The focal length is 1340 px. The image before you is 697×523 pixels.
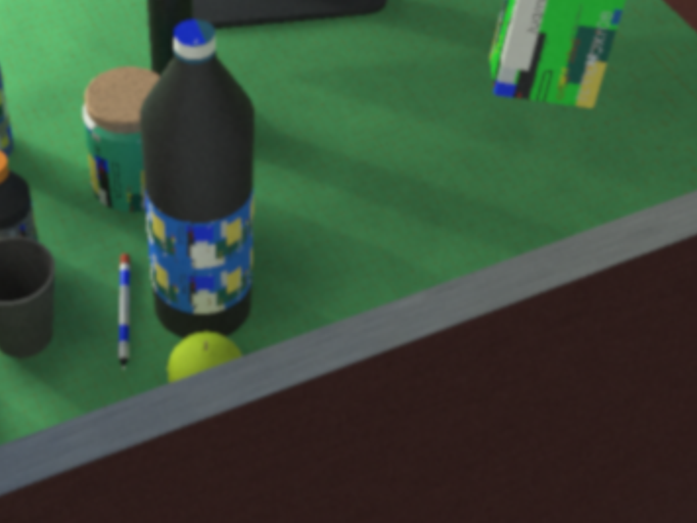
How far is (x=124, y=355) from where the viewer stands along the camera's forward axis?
1.14m

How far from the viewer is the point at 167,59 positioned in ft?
4.18

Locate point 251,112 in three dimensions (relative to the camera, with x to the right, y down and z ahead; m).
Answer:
(-0.074, -0.113, 1.018)

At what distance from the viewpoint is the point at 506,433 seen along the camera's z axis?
623 mm

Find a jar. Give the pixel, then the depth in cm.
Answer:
(116, 136), 118.3 cm

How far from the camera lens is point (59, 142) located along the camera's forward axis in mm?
1317

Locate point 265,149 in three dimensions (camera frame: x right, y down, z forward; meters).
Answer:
(-0.083, -0.111, 1.326)

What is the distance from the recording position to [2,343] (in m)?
1.13

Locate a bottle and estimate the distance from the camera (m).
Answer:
(198, 189), 1.021 m

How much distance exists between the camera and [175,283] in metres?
1.11

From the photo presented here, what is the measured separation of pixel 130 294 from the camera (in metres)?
1.20

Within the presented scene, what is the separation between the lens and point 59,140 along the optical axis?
131.9 cm
